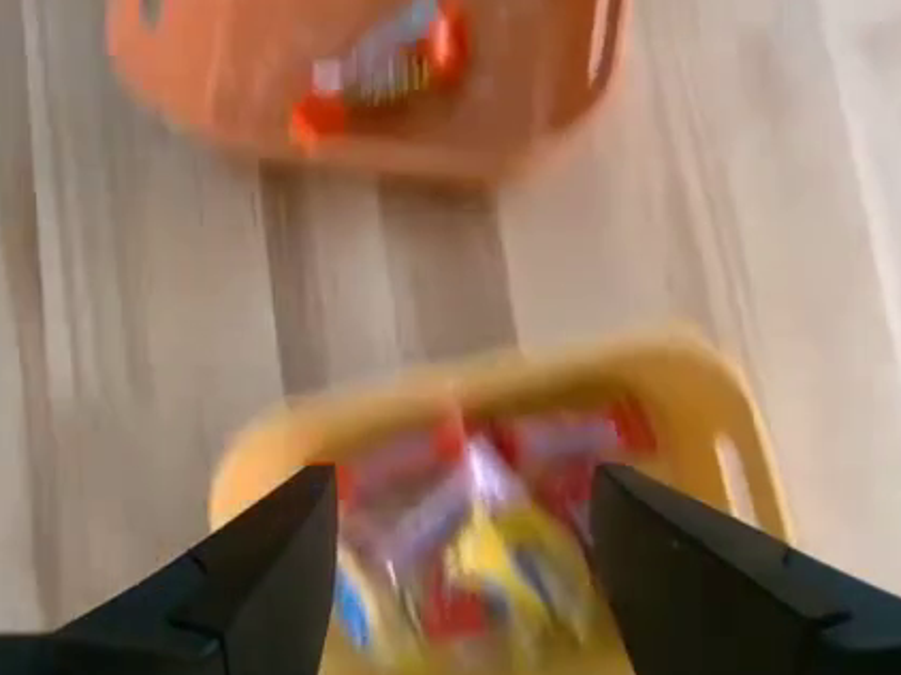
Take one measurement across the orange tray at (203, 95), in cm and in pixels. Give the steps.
Actual size ≈ 15.1 cm
Opposite edges: (127, 85), (609, 85)
Size in pixels = 609 - 127 = 482 px
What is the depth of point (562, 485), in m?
0.235
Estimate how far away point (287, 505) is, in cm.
8.9
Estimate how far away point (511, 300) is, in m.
0.260
